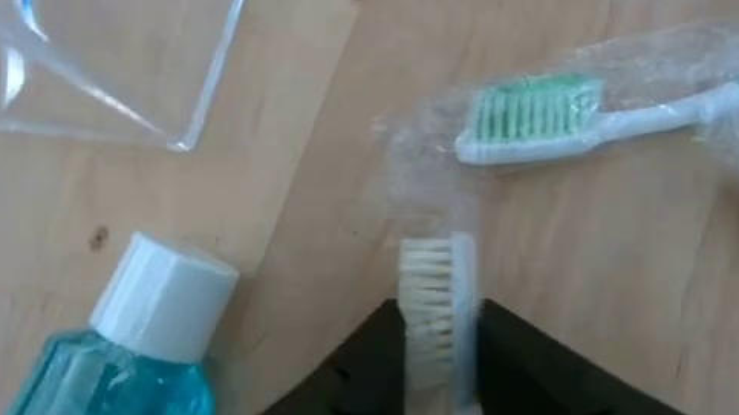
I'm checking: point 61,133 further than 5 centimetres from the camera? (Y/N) Y.
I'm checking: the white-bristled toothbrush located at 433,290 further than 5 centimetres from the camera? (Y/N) Y.
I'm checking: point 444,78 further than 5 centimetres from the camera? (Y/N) Y.
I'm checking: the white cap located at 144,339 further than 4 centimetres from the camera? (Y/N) Y.
